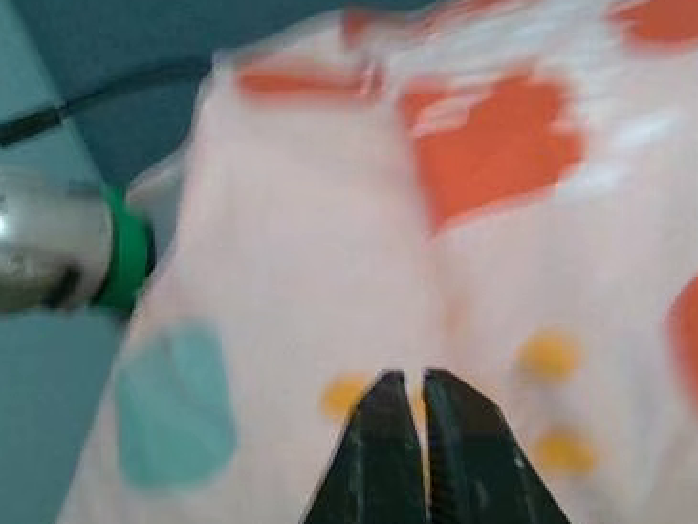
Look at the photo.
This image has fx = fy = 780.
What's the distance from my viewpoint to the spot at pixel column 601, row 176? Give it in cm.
21.2
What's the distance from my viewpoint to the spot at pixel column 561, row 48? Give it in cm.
26.2
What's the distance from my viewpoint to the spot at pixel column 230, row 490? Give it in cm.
20.6
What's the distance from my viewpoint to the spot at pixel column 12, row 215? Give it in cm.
27.6
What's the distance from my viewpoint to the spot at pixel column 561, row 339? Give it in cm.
19.2
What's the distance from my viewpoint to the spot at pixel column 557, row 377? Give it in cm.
19.2
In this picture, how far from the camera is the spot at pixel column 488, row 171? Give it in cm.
22.7
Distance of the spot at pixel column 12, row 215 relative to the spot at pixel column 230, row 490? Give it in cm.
13.6
